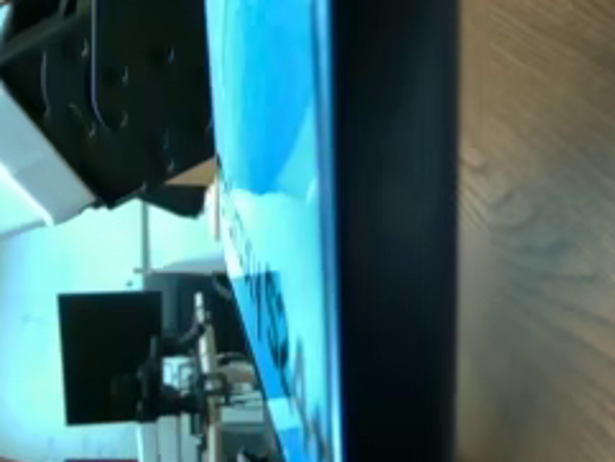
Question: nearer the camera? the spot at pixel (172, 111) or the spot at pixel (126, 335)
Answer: the spot at pixel (172, 111)

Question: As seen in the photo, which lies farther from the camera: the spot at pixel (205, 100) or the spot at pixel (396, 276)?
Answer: the spot at pixel (205, 100)

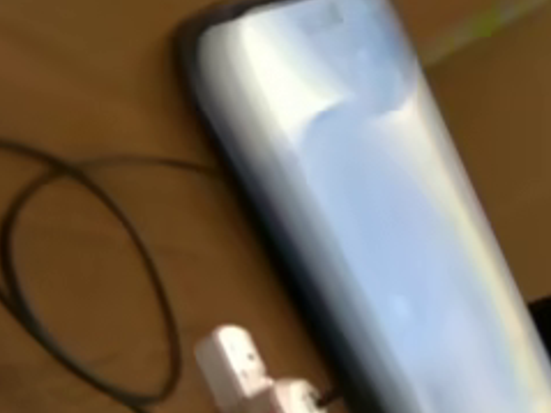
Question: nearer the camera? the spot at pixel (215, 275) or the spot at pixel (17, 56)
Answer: the spot at pixel (17, 56)

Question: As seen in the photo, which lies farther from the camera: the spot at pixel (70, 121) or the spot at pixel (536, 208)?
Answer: the spot at pixel (536, 208)

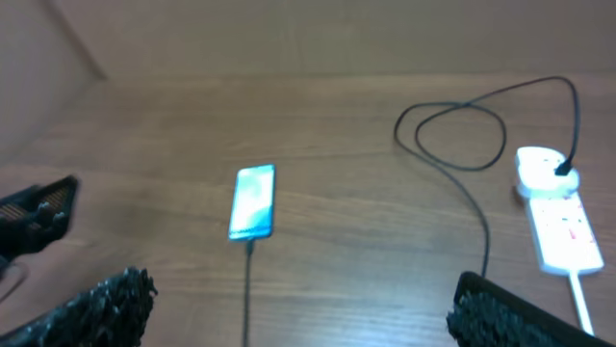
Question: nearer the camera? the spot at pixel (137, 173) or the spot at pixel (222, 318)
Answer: the spot at pixel (222, 318)

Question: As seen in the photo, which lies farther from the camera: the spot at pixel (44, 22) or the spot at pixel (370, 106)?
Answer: the spot at pixel (44, 22)

